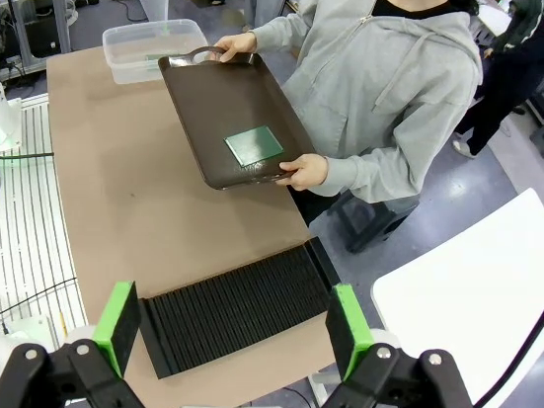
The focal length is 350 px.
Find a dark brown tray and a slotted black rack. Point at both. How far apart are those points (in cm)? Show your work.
Dark brown tray: at (222, 100), depth ≈ 84.1 cm
Slotted black rack: at (195, 323), depth ≈ 73.9 cm
Difference across the image ≈ 51.5 cm
Depth difference = 84.1 − 73.9 = 10.2 cm
Total distance = √(difference across the image² + depth difference²) = √(51.5² + 10.2²) = 52.5 cm
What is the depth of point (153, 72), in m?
1.043
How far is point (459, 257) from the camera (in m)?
0.955
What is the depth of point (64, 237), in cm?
92.9
